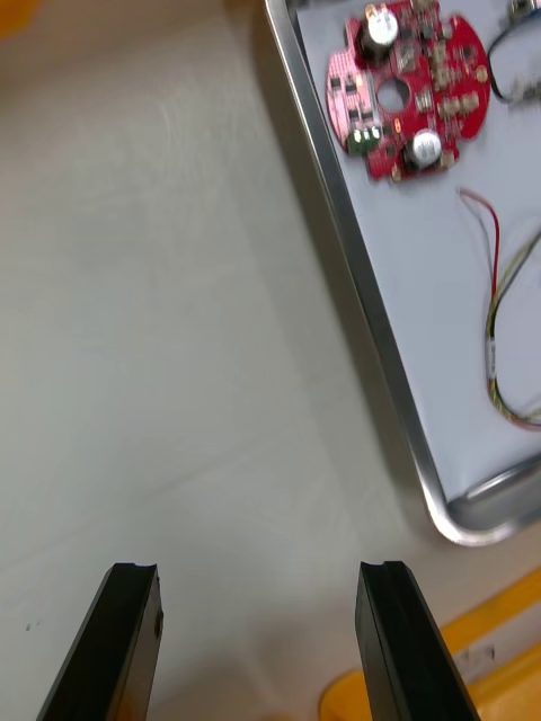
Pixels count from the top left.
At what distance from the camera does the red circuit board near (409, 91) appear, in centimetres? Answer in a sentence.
From where the picture was taken, the red circuit board near (409, 91) is about 24.1 cm away.

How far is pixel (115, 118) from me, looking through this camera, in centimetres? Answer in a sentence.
Pixel (115, 118) appears at a camera distance of 22.3 cm.

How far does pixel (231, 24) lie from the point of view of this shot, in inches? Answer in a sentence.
The range from the camera to pixel (231, 24) is 9.0 in.

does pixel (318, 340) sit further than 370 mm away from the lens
no

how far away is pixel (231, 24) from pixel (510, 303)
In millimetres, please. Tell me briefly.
Straight-line distance, pixel (510, 303) to pixel (231, 24): 228 mm.

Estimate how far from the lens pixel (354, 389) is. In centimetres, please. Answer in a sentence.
Measured from the camera, pixel (354, 389) is 26.7 cm away.

